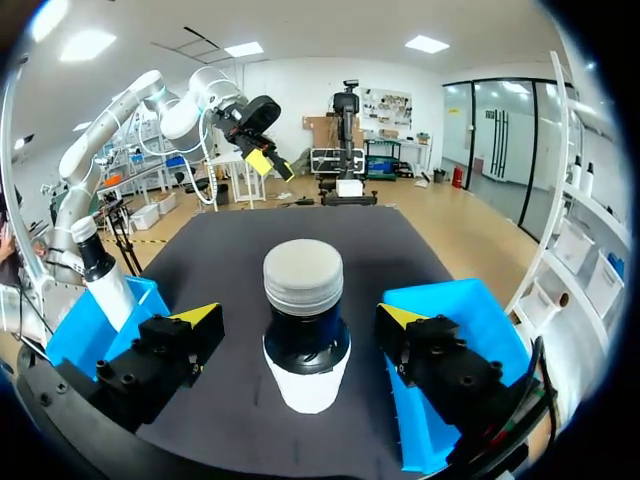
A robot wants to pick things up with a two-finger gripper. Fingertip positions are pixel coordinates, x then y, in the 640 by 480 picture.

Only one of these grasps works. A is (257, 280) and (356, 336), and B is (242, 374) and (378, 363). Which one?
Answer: A

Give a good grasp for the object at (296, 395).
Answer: [[251, 313], [359, 306]]

